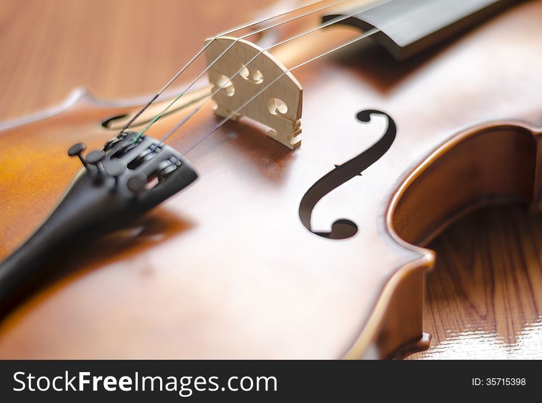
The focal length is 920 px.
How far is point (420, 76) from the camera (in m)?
0.33
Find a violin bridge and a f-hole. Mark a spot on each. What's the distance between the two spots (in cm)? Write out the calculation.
Violin bridge: pixel (254, 83), depth ~ 29.2 cm
F-hole: pixel (346, 176), depth ~ 28.6 cm
Gap across the image ~ 4.1 cm
Depth gap = 29.2 - 28.6 = 0.6 cm
Straight-line distance = sqrt(gap across the image**2 + depth gap**2) = sqrt(4.1**2 + 0.6**2) = 4.1 cm
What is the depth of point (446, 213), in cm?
31.9
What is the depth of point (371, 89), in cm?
32.4
